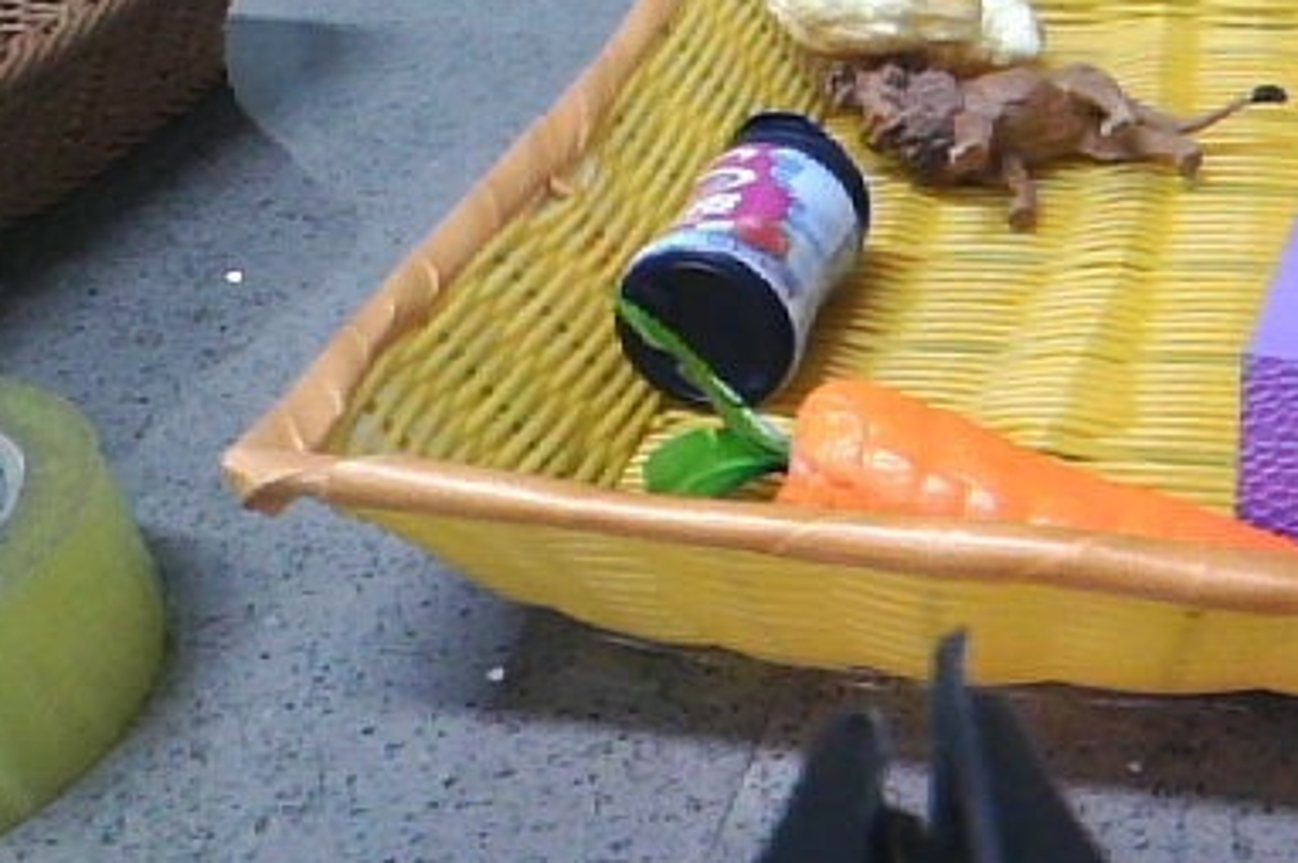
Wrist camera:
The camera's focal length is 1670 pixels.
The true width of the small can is 45 mm.
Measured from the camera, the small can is 398 mm away.
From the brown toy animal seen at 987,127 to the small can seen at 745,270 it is 123 mm.
